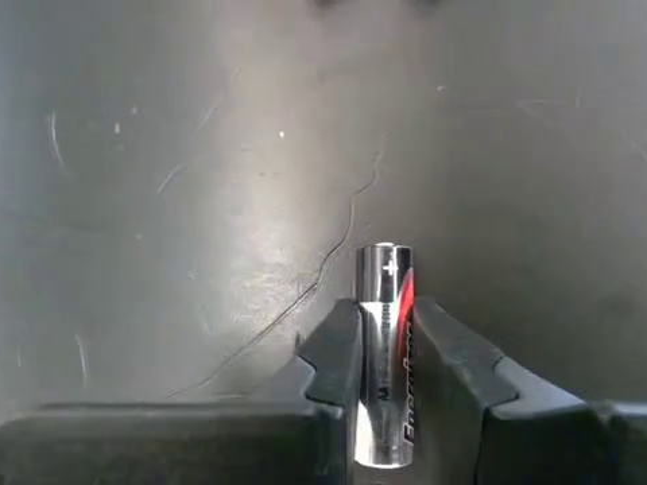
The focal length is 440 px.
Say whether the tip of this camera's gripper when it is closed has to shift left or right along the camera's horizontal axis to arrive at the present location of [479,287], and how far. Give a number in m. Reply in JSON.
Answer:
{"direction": "right", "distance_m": 0.020}

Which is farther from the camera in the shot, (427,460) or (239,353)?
(239,353)

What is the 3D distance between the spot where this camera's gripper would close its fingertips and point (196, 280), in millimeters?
48

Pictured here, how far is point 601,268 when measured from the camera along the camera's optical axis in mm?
91

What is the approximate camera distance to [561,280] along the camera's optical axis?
0.093 metres

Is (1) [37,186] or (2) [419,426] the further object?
(1) [37,186]

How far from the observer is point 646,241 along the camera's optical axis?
9.0 cm

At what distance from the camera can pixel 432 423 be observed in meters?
0.080

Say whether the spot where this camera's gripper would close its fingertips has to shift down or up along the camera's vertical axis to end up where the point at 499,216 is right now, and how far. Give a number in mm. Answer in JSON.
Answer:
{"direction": "up", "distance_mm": 26}

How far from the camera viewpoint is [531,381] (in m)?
0.064

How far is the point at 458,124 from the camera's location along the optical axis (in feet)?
0.330

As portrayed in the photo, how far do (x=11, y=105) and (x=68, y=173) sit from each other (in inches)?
1.13

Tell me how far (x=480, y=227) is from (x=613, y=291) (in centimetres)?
3.1

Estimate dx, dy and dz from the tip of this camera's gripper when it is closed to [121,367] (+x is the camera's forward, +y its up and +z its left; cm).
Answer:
(0.4, -1.2, 6.6)

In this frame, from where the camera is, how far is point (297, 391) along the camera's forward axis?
63 mm

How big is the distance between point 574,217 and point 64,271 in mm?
128

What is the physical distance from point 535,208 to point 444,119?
0.096 feet

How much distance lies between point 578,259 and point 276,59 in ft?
0.284

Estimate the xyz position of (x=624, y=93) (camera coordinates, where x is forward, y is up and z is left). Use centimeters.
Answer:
(9.4, 3.3, -6.7)

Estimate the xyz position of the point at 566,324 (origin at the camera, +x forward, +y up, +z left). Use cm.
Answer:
(9.2, -1.8, -5.3)

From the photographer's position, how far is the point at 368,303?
0.326 ft

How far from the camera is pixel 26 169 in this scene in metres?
0.125

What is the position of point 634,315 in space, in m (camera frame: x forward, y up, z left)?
(0.089, -0.016, -0.066)

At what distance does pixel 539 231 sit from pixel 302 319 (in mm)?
58

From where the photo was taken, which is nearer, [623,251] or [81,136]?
[623,251]
